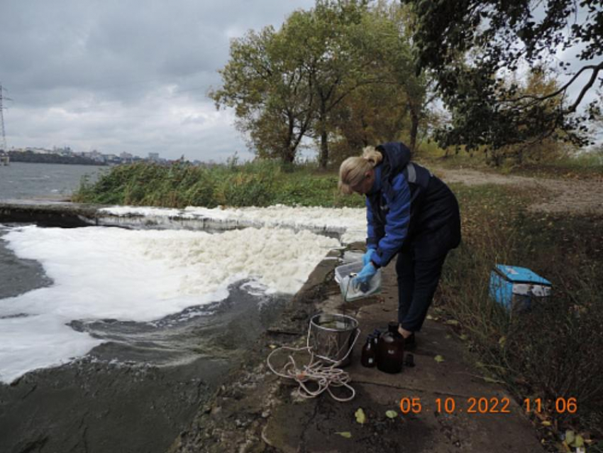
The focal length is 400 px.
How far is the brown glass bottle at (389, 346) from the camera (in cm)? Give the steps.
Edges: (394, 324), (391, 373)
Actual size ≈ 28.7 cm
Apparent size = √((394 − 391)² + (373 − 324)²) = 49 px
Distance = focal length × actual size ÷ apparent size = 400 × 28.7 ÷ 49 = 234.3 cm
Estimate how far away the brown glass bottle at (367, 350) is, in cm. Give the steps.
Edges: (370, 334), (368, 367)
Actual size ≈ 19.8 cm
Apparent size = √((370 − 368)² + (367 − 334)²) = 33 px
Distance = focal length × actual size ÷ apparent size = 400 × 19.8 ÷ 33 = 240.0 cm
